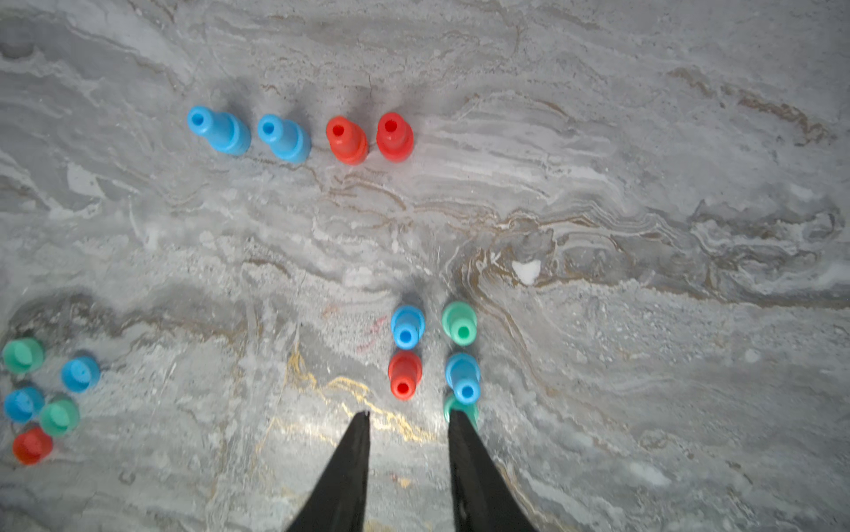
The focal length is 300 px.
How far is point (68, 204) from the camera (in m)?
0.239
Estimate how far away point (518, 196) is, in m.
0.224
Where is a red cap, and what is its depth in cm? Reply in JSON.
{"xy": [394, 130], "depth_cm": 19.4}
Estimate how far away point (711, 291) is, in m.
0.222
